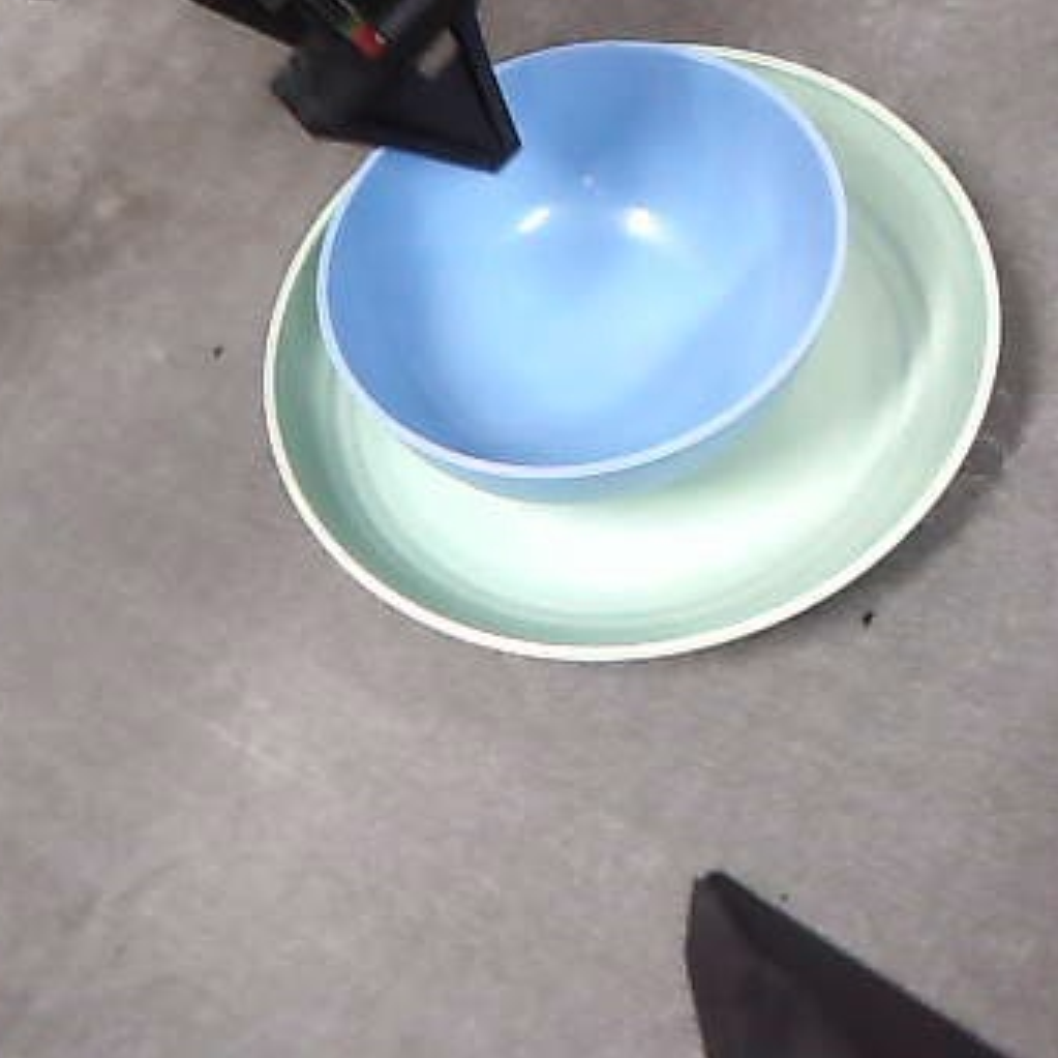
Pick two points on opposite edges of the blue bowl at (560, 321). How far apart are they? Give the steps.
Real size ≈ 13.4 cm
Edges: (384, 417), (796, 108)
Size in the image = √((796 - 384)² + (417 - 108)²) = 515 px
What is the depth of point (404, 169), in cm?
41.0
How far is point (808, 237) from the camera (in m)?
0.372
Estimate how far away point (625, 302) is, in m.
0.425
